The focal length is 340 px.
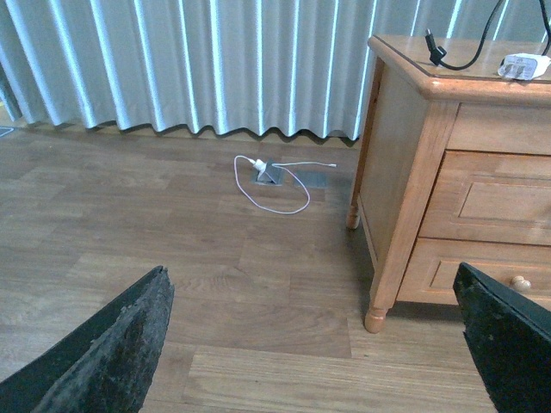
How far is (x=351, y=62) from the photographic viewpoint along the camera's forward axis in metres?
1.344

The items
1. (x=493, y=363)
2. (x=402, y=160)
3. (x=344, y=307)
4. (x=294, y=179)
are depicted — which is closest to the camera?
(x=493, y=363)

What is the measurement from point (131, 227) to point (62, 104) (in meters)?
0.882

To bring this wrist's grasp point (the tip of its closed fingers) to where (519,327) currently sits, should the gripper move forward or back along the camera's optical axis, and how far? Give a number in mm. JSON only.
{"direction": "back", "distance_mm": 28}

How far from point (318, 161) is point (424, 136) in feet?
3.161

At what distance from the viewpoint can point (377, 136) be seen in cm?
72.4

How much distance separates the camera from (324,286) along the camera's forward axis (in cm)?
82.3

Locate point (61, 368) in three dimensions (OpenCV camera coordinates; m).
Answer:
(-0.039, 0.029, 0.063)

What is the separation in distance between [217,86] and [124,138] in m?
0.481

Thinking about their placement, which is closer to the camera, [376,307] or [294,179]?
[376,307]

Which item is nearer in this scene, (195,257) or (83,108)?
(195,257)

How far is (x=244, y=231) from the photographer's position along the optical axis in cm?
99.3

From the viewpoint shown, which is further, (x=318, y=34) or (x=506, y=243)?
(x=318, y=34)

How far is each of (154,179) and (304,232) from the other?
0.583 metres

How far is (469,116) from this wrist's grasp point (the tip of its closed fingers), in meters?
0.421

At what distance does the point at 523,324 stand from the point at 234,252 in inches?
33.89

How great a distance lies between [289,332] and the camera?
0.706 m

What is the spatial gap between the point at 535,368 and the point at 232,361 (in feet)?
2.112

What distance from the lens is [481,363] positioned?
3.40 inches

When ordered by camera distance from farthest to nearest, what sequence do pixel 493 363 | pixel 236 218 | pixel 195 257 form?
pixel 236 218
pixel 195 257
pixel 493 363

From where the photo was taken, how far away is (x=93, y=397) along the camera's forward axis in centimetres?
6.8

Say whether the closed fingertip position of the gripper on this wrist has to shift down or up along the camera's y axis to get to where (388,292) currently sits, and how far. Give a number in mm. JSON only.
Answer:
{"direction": "down", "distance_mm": 130}

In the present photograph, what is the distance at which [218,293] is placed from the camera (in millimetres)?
795

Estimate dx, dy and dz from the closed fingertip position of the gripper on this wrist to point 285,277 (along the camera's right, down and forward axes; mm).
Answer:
(15, 143, 743)

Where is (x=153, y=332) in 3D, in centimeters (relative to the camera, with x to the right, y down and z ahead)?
(-3.2, 3.2, 9.0)

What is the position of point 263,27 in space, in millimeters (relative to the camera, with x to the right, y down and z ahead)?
(-43, -696, 1288)

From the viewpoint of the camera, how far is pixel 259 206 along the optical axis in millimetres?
1102
